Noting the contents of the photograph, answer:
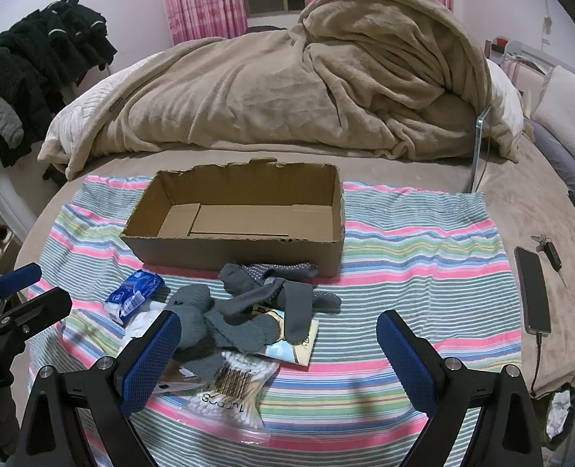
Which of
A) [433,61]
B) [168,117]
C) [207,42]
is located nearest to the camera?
[433,61]

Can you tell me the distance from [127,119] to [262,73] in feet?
1.177

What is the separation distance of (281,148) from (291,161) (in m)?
0.046

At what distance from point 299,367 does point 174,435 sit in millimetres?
142

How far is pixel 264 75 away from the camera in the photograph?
0.424m

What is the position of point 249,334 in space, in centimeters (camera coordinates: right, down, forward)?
(-3.3, 8.7, 19.7)

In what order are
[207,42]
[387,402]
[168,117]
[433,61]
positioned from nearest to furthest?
[387,402], [433,61], [168,117], [207,42]

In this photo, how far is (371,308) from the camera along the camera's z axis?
0.236 meters

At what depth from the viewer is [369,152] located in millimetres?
477

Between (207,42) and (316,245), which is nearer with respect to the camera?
(316,245)

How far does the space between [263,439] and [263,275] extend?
0.157 meters

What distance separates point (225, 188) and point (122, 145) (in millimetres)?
443

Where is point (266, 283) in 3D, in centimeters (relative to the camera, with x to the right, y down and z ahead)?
(-2.0, 4.8, 22.9)

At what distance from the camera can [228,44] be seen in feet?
1.842

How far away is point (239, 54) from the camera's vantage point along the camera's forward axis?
1.719 ft

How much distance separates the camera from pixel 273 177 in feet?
1.015

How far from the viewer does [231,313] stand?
0.208 meters

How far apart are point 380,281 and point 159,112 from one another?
0.564 meters

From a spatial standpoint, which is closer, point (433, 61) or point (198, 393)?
point (198, 393)

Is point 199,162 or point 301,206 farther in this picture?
point 199,162

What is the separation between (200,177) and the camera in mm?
319

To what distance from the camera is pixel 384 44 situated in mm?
337

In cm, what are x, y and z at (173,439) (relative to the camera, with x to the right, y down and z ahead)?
(-10.3, 18.9, 14.6)
